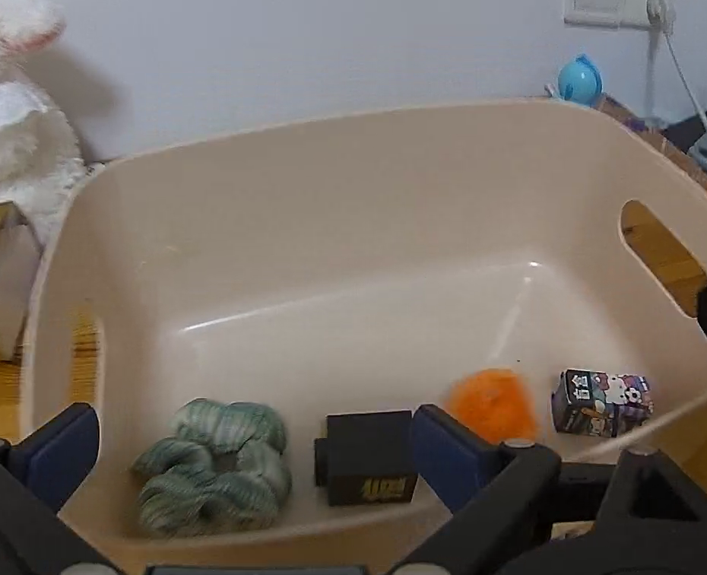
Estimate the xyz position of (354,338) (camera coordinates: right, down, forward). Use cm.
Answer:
(0.1, 3.0, 33.2)

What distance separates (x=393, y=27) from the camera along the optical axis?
50.0 cm

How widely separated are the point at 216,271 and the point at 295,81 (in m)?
0.265

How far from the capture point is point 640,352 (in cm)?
30.2

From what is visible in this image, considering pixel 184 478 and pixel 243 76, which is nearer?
pixel 184 478

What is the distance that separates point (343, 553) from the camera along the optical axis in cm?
14.1

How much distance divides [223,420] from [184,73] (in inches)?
13.40

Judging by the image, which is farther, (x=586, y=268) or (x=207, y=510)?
(x=586, y=268)

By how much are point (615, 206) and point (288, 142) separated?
19.3cm

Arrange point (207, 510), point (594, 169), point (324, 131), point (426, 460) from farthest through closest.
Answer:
point (594, 169) → point (324, 131) → point (207, 510) → point (426, 460)

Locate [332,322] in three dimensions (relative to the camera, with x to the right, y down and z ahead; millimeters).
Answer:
(-12, 21, 340)

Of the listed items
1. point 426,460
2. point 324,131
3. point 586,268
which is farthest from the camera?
point 586,268

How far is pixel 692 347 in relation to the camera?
257 mm

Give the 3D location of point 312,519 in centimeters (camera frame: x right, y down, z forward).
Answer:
(-1.6, 10.5, 24.3)

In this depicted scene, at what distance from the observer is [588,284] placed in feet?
1.124

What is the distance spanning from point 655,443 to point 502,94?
502 millimetres

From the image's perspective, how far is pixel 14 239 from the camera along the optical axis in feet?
1.100

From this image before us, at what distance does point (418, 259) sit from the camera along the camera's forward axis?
357mm

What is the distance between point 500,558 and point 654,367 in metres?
0.264

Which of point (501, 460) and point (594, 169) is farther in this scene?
point (594, 169)

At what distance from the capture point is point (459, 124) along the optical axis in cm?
30.6

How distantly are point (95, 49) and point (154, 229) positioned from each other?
25.0 centimetres

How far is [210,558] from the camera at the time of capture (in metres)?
0.129
